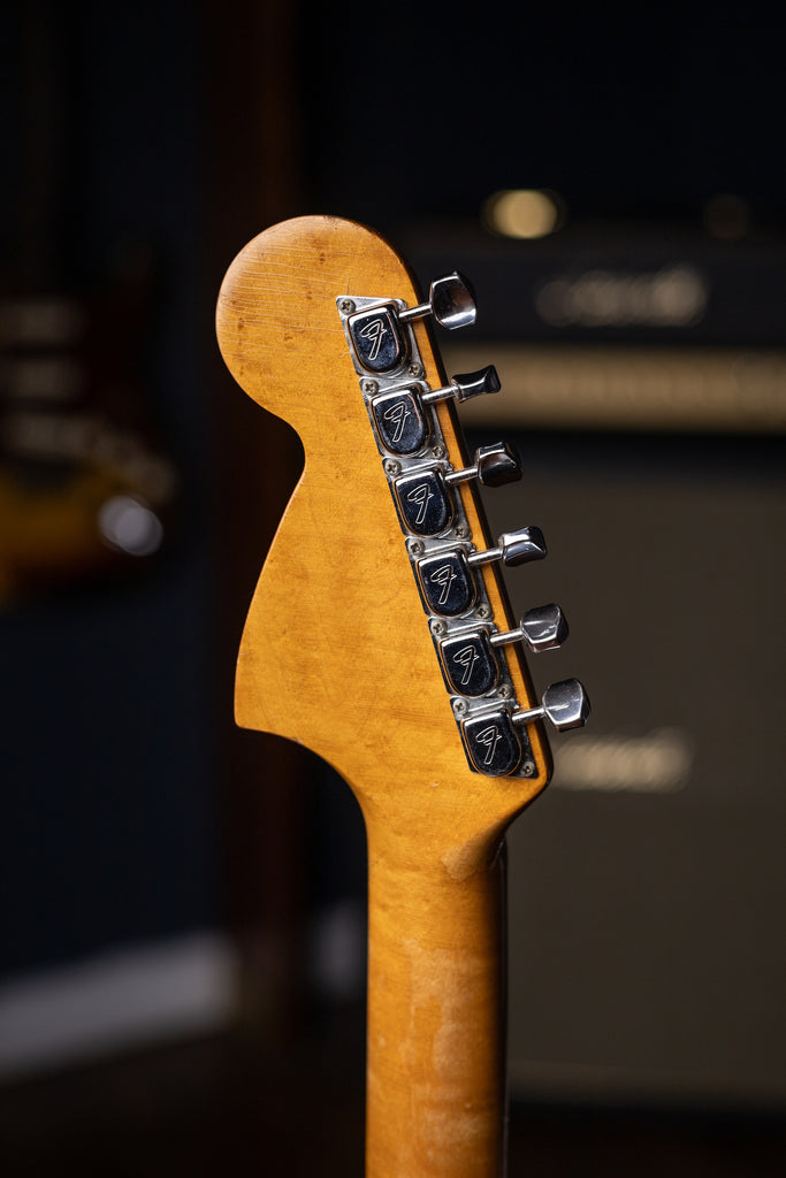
grip width for the tuning peg shaft at pixel column 465, row 387 (mm) = 8
the guitar headstock vs the chrome tuner button at pixel column 559, row 705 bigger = guitar headstock
width (the guitar headstock) (mm) = 83
the tuning machine at pixel column 411, row 407 max extent (mm) = 39
the tuning peg shaft at pixel column 465, row 387 real-world length (mm) = 23
the chrome tuner button at pixel column 559, row 705 width (real) (mm) = 15
